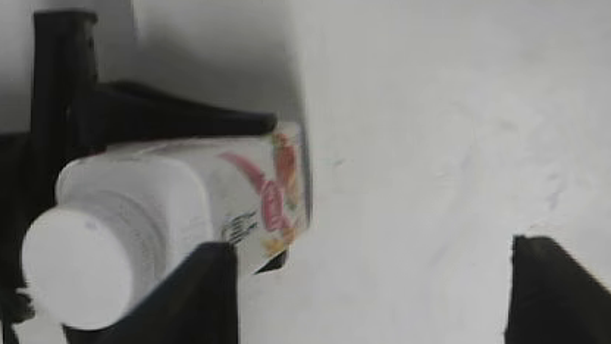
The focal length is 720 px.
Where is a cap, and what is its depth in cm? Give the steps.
Pixel: (91, 250)
Endpoints: (34, 297), (152, 219)
Size in pixels = sqrt((152 - 34)^2 + (297 - 219)^2) = 141 px
True size ≈ 4.2 cm
Depth = focal length * true size / size in pixels = 720 * 4.2 / 141 = 21.4 cm
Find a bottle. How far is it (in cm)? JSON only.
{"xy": [137, 206], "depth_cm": 22.6}
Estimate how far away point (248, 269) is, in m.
0.267
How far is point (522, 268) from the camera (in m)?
0.109
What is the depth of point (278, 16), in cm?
31.4
